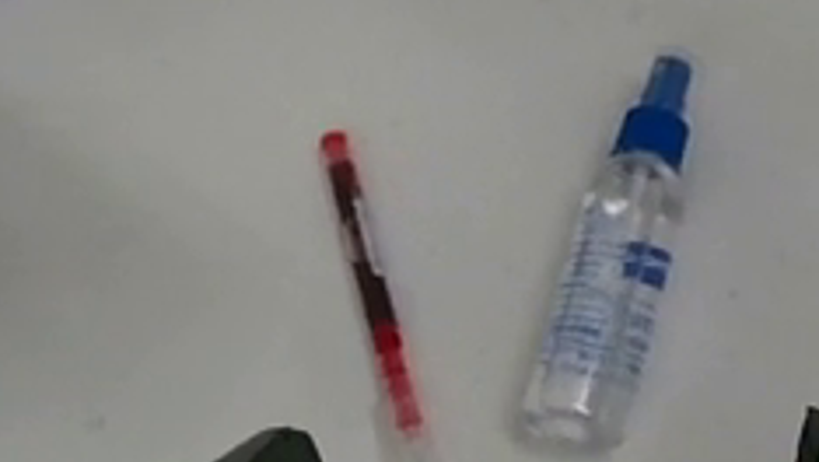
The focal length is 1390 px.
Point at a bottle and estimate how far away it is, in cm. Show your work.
Location: (593, 351)
Edge pixels: (565, 447), (682, 62)
Apparent size = √((682 - 565)² + (447 - 62)²) = 402 px
True size ≈ 12.9 cm
Distance = focal length × true size / apparent size = 1390 × 12.9 / 402 = 44.6 cm
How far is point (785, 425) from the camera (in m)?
0.417
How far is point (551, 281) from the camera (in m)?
0.446
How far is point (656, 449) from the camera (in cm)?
41.9
